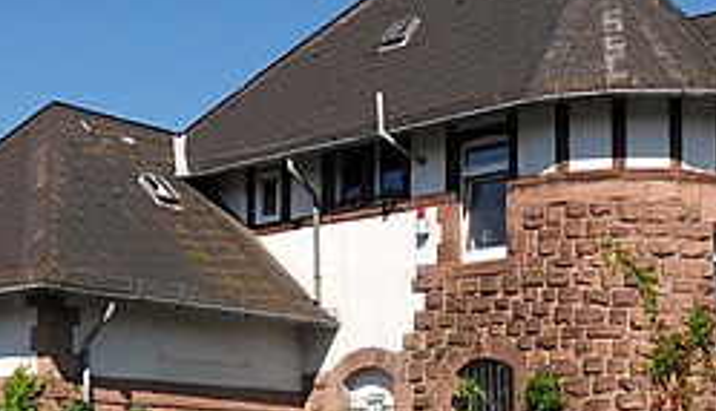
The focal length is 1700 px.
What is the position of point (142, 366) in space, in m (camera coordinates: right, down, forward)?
(-2.94, 2.20, 23.46)

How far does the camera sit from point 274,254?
2691cm

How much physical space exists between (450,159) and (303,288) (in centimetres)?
335

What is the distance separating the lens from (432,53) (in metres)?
26.2

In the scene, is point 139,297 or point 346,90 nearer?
point 139,297

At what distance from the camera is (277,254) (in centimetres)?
2689

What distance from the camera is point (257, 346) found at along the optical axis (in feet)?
83.6

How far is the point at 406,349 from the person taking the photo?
24.7 m

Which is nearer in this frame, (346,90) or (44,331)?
(44,331)

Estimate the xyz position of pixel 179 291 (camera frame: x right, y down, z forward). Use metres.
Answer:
(-2.45, 1.19, 23.59)

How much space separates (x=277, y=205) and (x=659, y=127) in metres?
7.04

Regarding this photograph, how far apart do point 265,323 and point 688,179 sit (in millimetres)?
6679

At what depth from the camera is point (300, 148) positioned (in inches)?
1029

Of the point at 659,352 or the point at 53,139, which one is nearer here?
the point at 659,352

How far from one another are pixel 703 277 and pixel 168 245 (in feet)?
25.5

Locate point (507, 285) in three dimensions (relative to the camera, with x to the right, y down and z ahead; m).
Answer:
(2.05, 1.11, 23.34)

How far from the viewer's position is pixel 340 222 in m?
26.0

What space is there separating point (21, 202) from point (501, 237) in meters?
6.87

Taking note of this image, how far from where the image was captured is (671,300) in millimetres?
22364

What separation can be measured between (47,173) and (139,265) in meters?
2.46

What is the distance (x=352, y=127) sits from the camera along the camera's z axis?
25.5 metres
